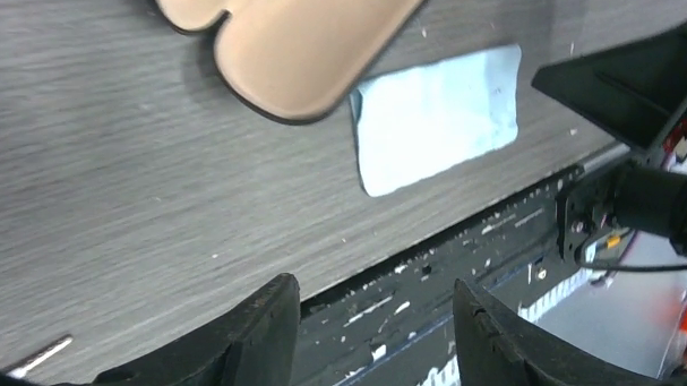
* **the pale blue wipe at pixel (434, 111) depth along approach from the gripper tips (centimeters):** 16.6
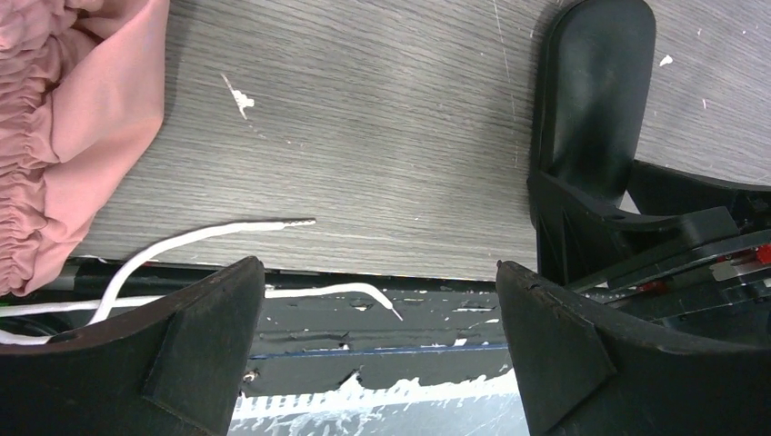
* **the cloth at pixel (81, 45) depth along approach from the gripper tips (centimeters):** 6.3
